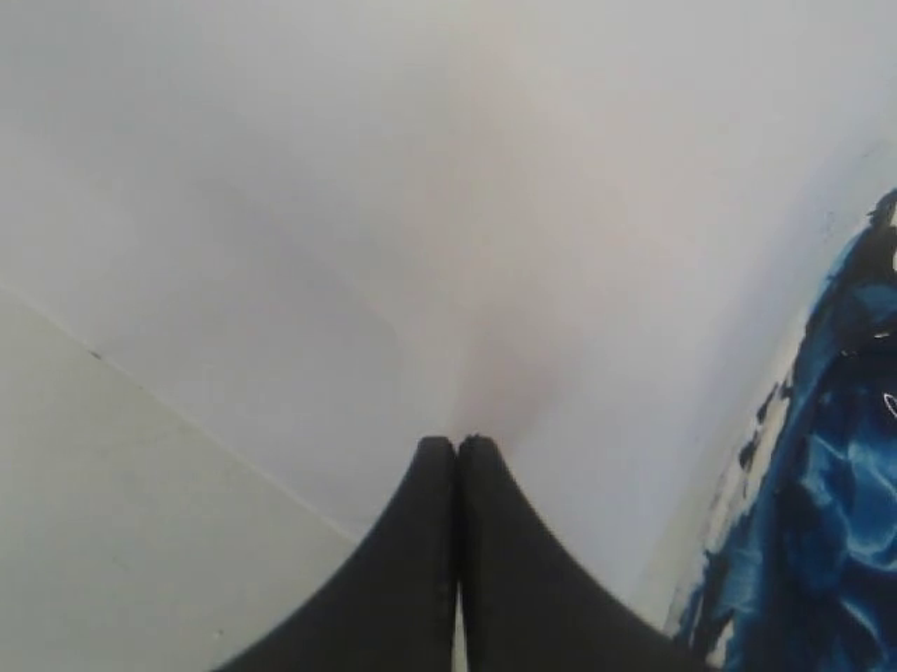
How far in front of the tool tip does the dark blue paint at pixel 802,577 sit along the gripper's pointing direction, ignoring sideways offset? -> 1.1 inches
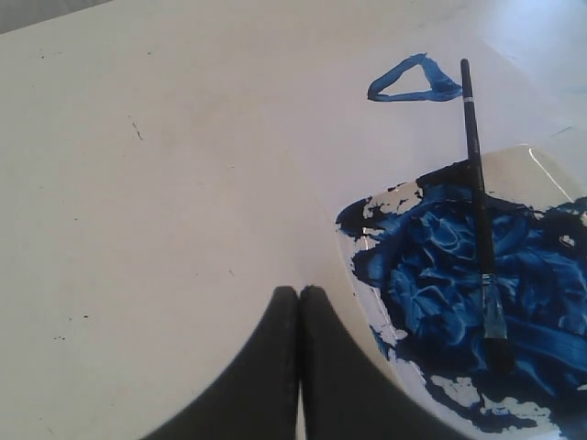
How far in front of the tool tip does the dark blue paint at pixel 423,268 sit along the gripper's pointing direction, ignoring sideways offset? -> 9.3 inches
